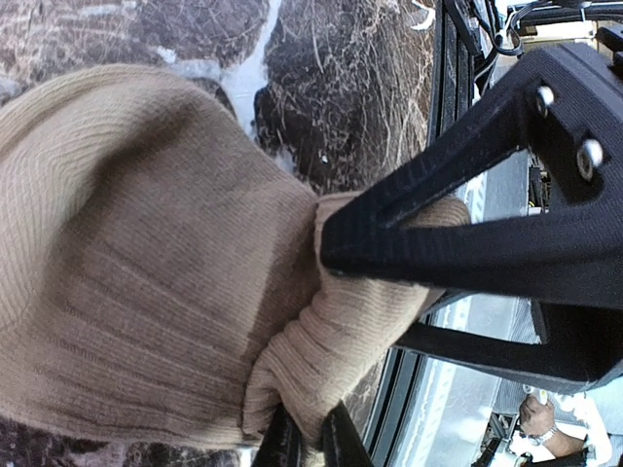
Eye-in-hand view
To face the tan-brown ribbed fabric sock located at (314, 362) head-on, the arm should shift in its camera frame up.
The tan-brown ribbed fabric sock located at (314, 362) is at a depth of 78 mm.
